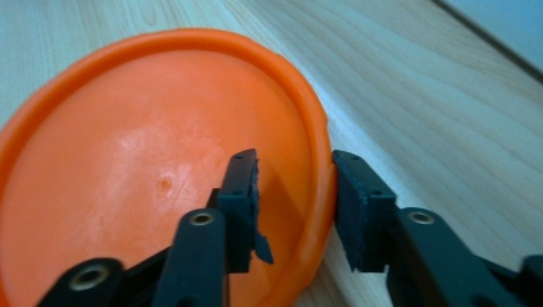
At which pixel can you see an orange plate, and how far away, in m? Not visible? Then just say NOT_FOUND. <141, 166>, 0.116 m
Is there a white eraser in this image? nope
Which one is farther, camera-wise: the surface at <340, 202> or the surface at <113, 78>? the surface at <113, 78>
